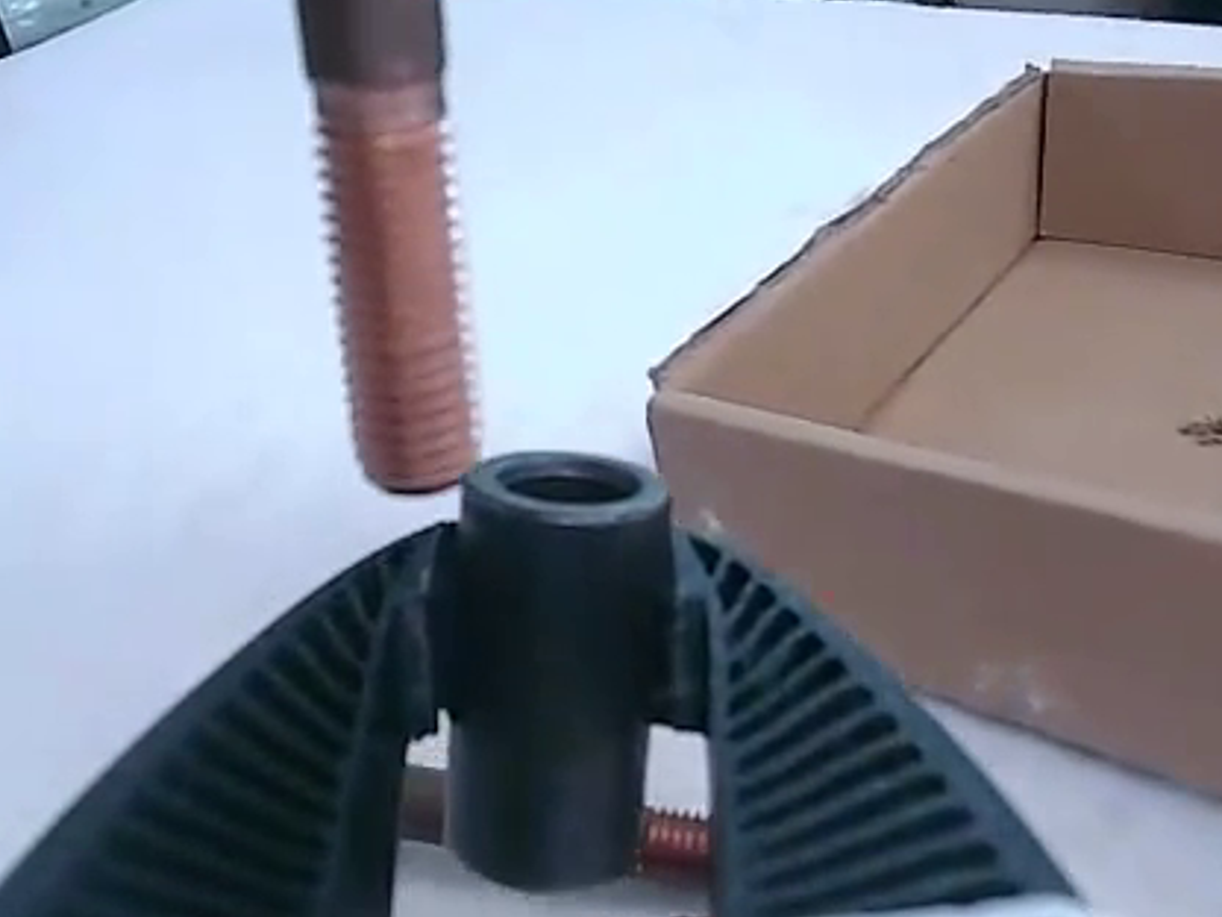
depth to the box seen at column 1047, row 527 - 6.6 inches.
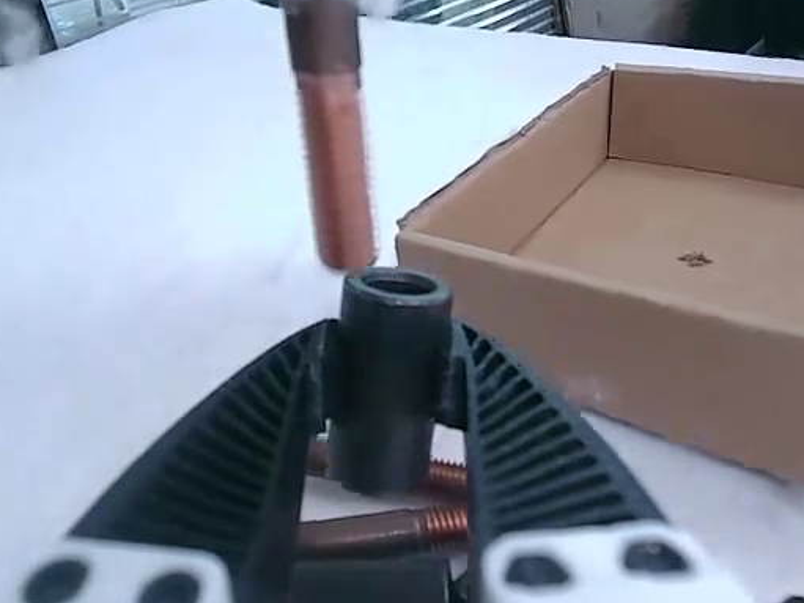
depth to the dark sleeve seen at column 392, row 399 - 4.6 inches.
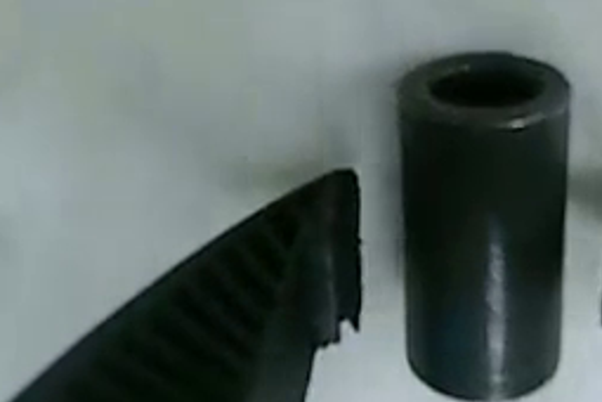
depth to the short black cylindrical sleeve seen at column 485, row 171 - 4.2 inches.
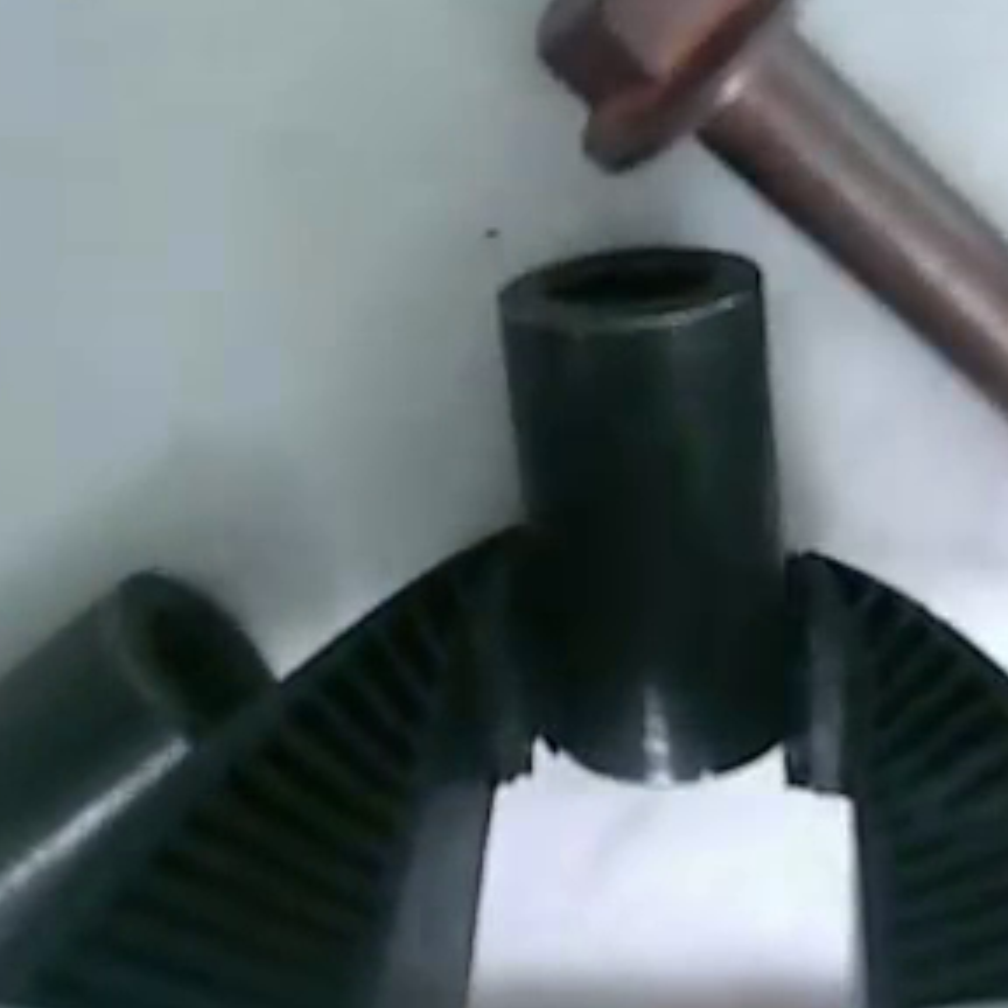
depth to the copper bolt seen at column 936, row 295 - 4.5 inches.
